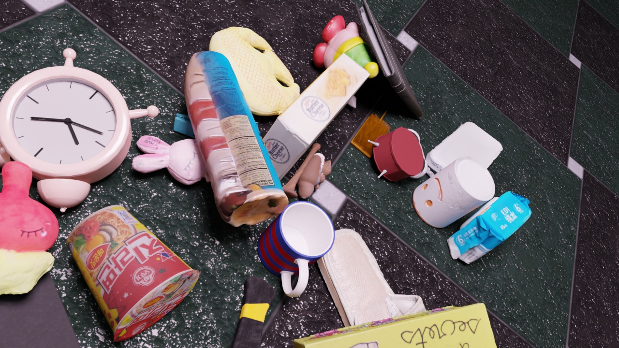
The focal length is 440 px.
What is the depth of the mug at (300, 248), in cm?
55.6
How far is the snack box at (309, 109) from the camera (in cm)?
67.1
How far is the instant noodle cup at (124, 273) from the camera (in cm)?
45.7
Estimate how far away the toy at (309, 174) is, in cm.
64.7
